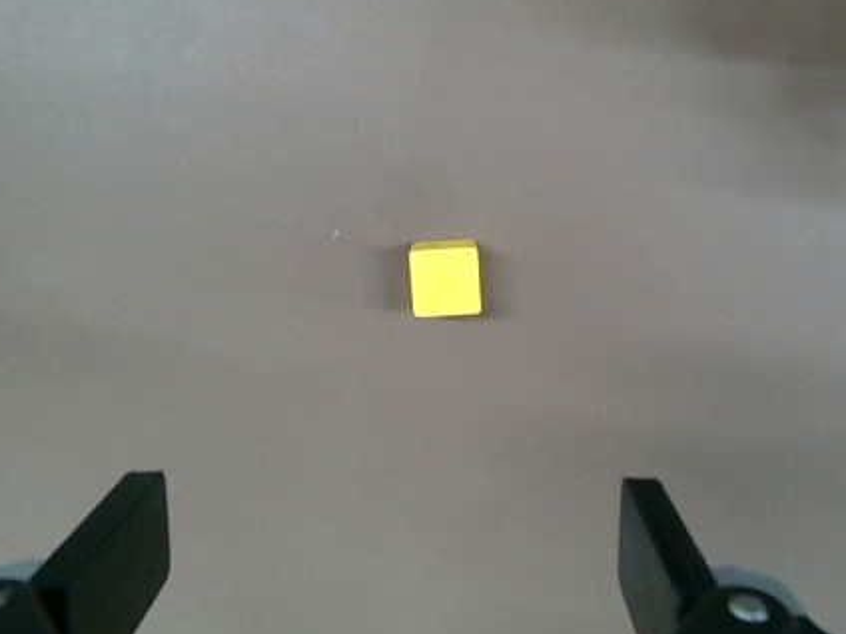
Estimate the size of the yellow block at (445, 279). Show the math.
Actual size ≈ 5.4 cm
Endpoints: (443, 242), (447, 316)
Size in the image = √((447 − 443)² + (316 − 242)²) = 74 px
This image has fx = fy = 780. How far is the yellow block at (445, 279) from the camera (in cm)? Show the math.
Depth = focal length × actual size ÷ size in the image = 780 × 5.4 ÷ 74 = 56.9 cm
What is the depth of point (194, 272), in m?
0.61
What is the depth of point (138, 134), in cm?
60.1
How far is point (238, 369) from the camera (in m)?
0.62
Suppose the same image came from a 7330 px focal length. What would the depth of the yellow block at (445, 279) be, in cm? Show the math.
Depth = focal length × actual size ÷ size in the image = 7330 × 5.4 ÷ 74 = 534.9 cm
